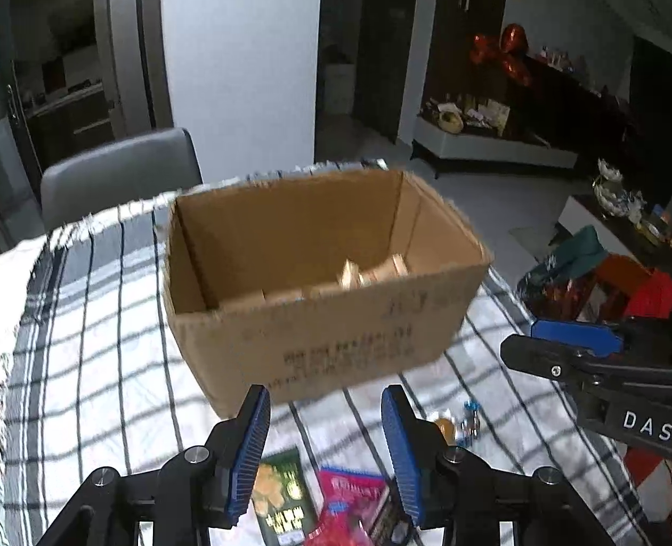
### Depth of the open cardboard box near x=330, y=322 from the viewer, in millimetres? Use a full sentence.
Along the camera's viewing axis, the open cardboard box near x=330, y=322 is 209 millimetres out.

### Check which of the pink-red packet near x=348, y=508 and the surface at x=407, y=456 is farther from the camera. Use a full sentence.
Between the surface at x=407, y=456 and the pink-red packet near x=348, y=508, the one that lies farther from the camera is the pink-red packet near x=348, y=508.

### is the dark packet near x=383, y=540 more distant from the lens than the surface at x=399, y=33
no

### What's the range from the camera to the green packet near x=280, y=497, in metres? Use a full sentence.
The green packet near x=280, y=497 lies at roughly 0.214 metres from the camera.

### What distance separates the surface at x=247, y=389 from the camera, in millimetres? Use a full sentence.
The surface at x=247, y=389 has a depth from the camera of 238 millimetres.

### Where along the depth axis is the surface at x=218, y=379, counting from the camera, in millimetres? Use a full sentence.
Seen from the camera, the surface at x=218, y=379 lies at a depth of 214 millimetres.

